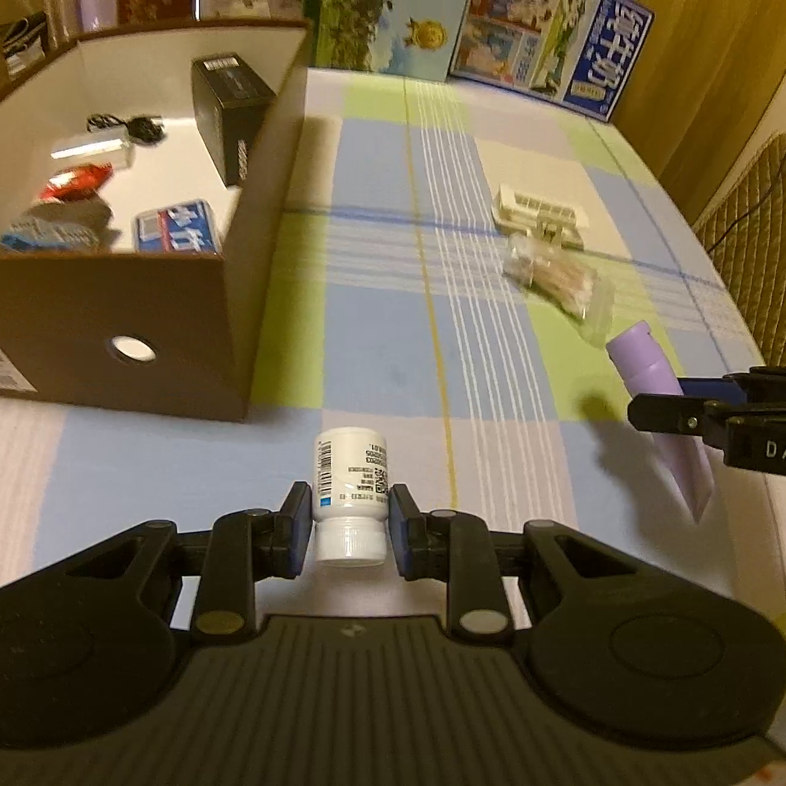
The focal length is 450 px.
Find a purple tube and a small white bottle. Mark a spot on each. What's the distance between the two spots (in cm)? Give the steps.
Purple tube: at (645, 363), depth ≈ 19.5 cm
Small white bottle: at (350, 477), depth ≈ 14.5 cm
Gap in the image plane ≈ 15.5 cm
Depth gap = 19.5 − 14.5 = 5.0 cm
Distance = √(gap in the image plane² + depth gap²) = √(15.5² + 5.0²) = 16.3 cm
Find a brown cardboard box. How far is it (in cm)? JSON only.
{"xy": [61, 326], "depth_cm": 16.2}
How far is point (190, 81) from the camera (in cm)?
35.4
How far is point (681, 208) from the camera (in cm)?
80.7
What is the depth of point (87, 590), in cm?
6.0
